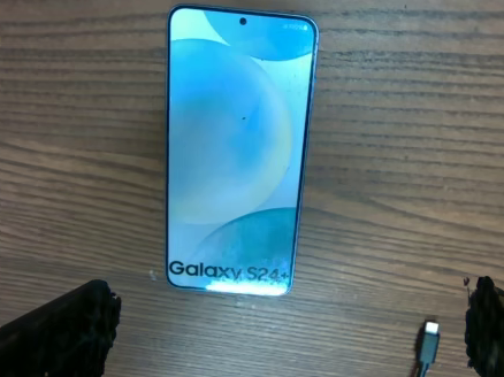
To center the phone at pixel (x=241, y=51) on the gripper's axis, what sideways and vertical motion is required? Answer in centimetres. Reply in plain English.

In gripper coordinates, pointing the fingers straight at the phone at pixel (x=241, y=51) calls for a shift of 2.7 cm left and 4.4 cm up.

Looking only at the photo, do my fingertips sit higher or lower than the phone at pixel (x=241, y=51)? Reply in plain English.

The fingertips are lower in the photo.

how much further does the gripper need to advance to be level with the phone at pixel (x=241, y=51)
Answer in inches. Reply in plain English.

For the fingertips to be even with the phone at pixel (x=241, y=51), the arm must advance 4.8 in.

